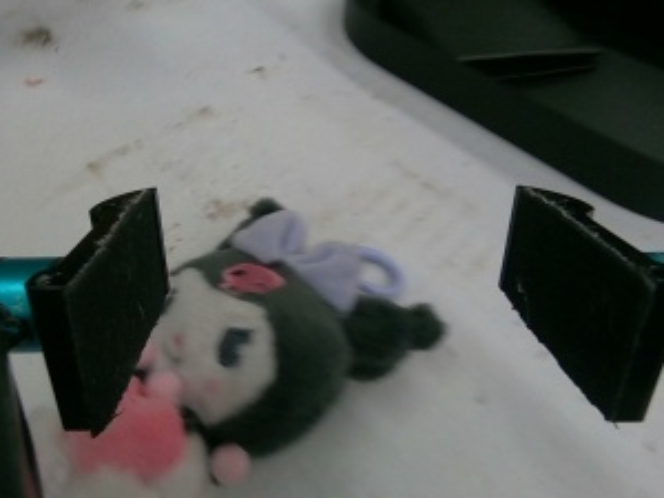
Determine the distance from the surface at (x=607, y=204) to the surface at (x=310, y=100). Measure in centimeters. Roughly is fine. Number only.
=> 16
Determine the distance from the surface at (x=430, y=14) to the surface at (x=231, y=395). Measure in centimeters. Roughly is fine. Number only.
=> 29
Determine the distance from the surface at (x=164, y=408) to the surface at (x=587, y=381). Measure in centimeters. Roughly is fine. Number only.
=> 11
